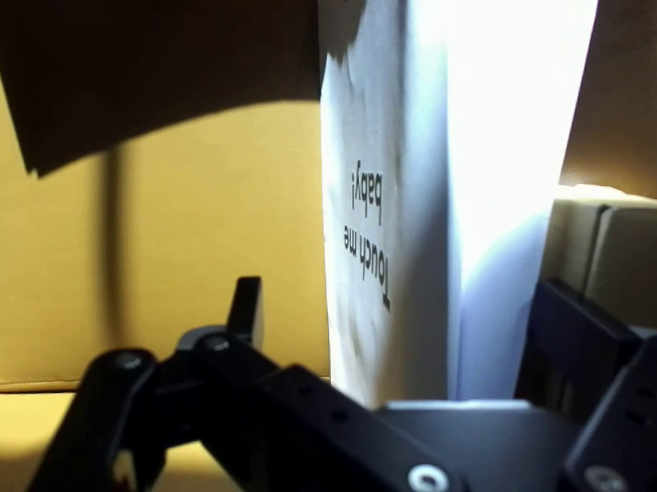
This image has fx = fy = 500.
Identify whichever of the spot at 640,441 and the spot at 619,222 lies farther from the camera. The spot at 619,222
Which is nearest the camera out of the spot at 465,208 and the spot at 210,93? The spot at 465,208
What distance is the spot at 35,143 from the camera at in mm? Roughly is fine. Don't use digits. Three hundred eighty-eight millimetres
